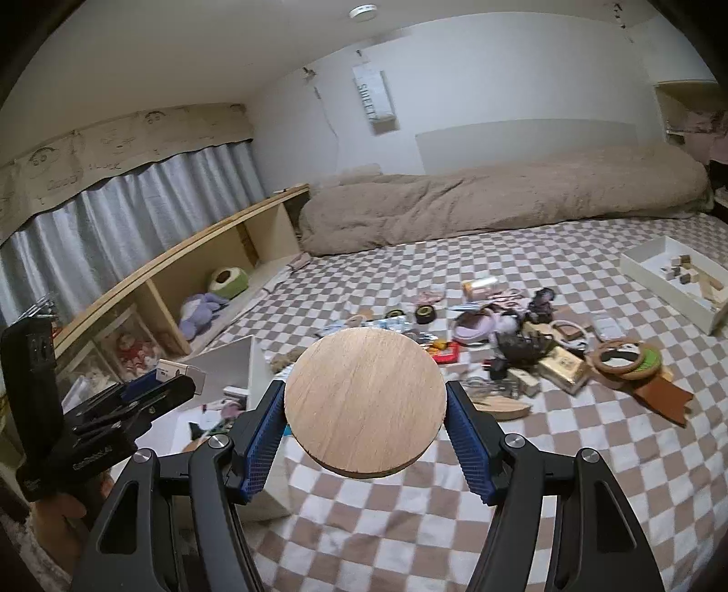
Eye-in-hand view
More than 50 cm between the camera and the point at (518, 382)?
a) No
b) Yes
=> a
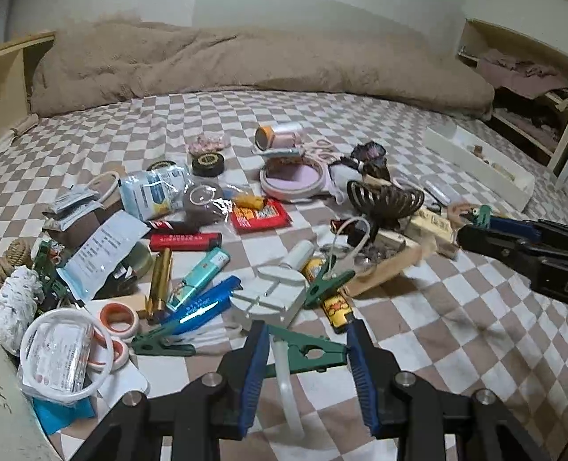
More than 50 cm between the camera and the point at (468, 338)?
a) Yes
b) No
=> b
